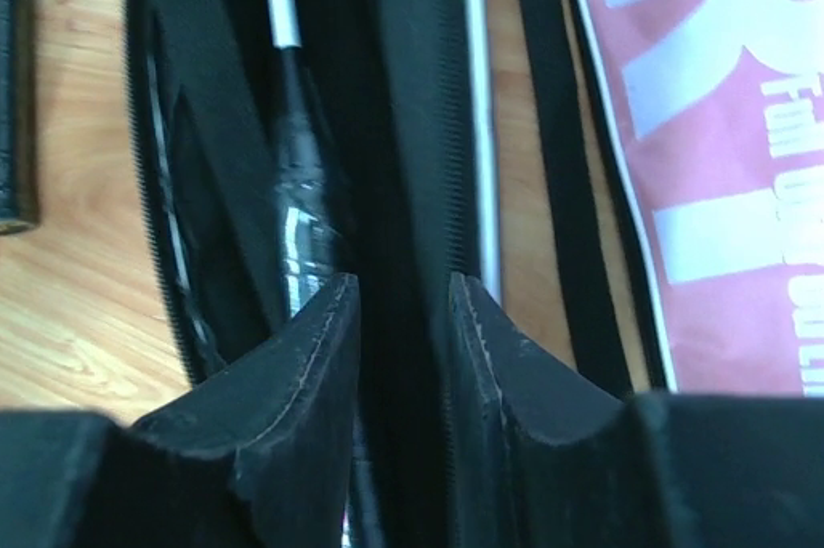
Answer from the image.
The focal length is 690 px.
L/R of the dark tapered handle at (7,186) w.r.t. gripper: left
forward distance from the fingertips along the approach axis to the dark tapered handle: 159 mm
